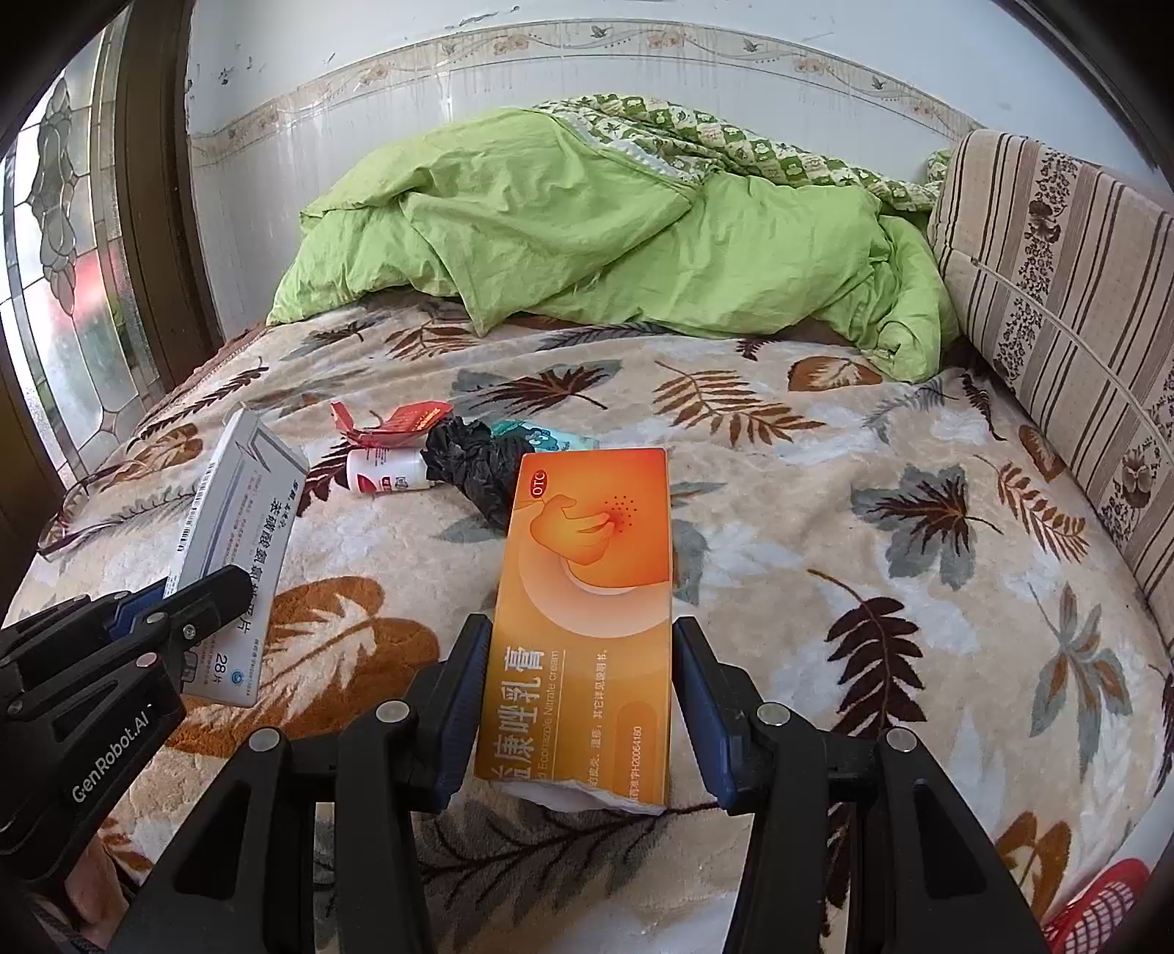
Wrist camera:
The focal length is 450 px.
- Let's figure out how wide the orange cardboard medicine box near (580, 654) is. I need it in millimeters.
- 44 mm
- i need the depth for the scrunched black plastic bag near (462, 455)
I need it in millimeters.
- 246 mm
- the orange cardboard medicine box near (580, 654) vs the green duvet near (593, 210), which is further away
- The green duvet
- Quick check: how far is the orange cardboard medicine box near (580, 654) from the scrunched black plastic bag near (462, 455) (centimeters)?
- 16.9 cm
